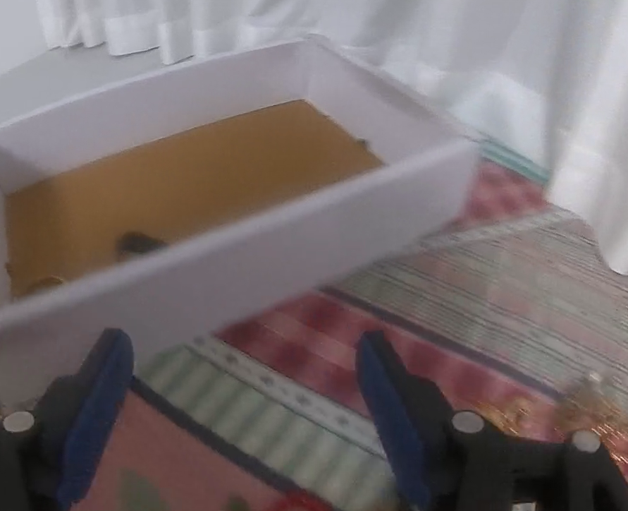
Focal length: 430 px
Q1. What's the distance to pixel (39,1) from the camera position? Roughly is fine.
A1. Around 740 millimeters

Q2. Pick the farther one: pixel (324,121) or pixel (73,335).
A2. Pixel (324,121)

Q3. What's the camera's distance to pixel (379,259)? Roughly is fine.
A3. Around 413 millimeters

Q4. From the camera, how far is pixel (130,324)? Roughly is fine.
A4. Around 288 millimeters

